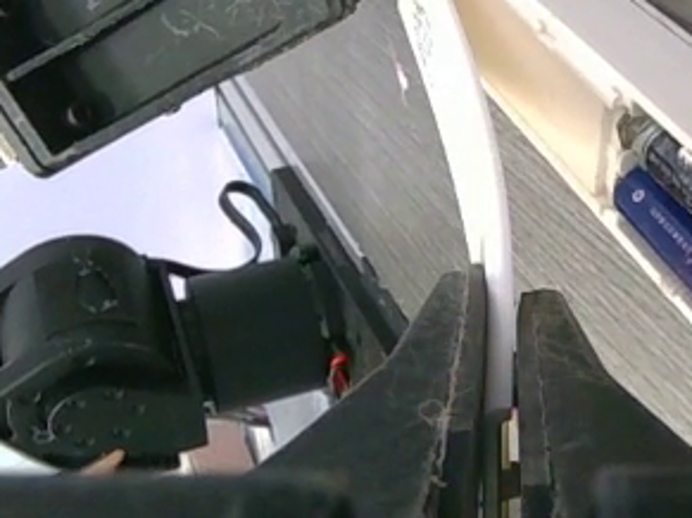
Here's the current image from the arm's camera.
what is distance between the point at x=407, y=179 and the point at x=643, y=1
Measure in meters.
Roughly 0.177 m in a straight line.
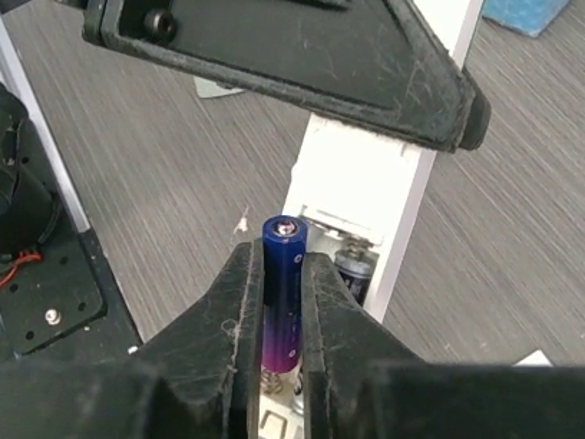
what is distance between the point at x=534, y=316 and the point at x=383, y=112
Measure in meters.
Roughly 0.316 m in a straight line.
